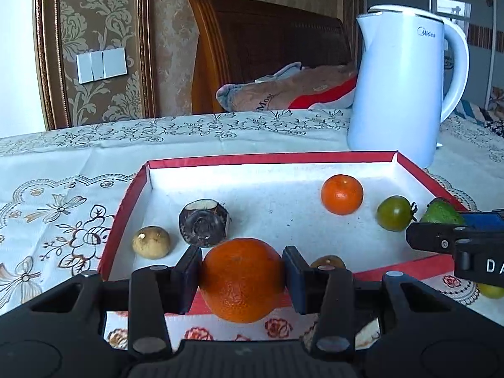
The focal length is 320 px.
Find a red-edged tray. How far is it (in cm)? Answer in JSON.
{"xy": [270, 161], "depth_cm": 35.9}
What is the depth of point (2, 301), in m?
0.186
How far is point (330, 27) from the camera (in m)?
2.160
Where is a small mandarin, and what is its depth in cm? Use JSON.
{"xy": [342, 194], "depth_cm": 29.3}
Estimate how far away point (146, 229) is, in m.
0.243
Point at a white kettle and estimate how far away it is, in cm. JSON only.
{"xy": [404, 83], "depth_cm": 38.1}
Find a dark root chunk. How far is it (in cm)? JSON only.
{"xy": [204, 222], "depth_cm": 24.8}
